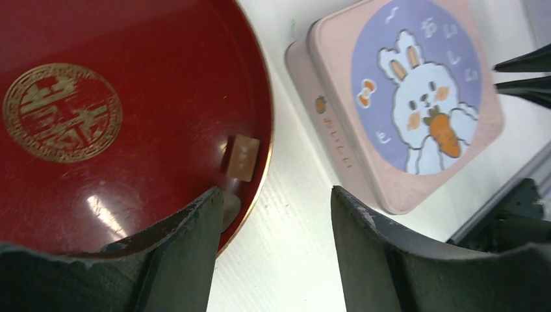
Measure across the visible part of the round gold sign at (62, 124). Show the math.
Actual span ~ 7.1 cm
Endpoints: (62, 63), (62, 162)
Span in pixels = 162 - 63 = 99 px
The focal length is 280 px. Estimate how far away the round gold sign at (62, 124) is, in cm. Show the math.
Depth = focal length * actual span / span in pixels = 280 * 7.1 / 99 = 20.1 cm
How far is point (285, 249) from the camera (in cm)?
26.9
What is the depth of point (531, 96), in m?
0.291
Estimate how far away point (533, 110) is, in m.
0.419
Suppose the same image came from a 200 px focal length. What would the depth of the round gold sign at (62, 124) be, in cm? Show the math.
Depth = focal length * actual span / span in pixels = 200 * 7.1 / 99 = 14.3 cm
